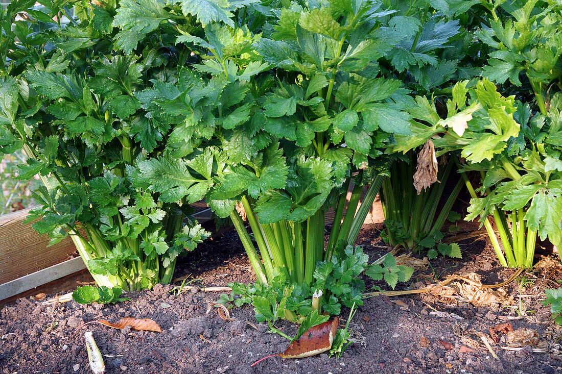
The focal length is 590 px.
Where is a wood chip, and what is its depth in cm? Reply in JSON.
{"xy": [446, 315], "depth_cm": 86.2}
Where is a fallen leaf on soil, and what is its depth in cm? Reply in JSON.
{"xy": [470, 293], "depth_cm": 90.5}
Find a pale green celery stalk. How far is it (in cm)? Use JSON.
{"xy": [486, 221], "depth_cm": 98.3}
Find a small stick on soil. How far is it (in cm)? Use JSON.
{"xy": [203, 289], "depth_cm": 93.6}
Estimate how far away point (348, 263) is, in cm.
80.5
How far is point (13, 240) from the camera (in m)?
0.92
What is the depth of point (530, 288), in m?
0.92
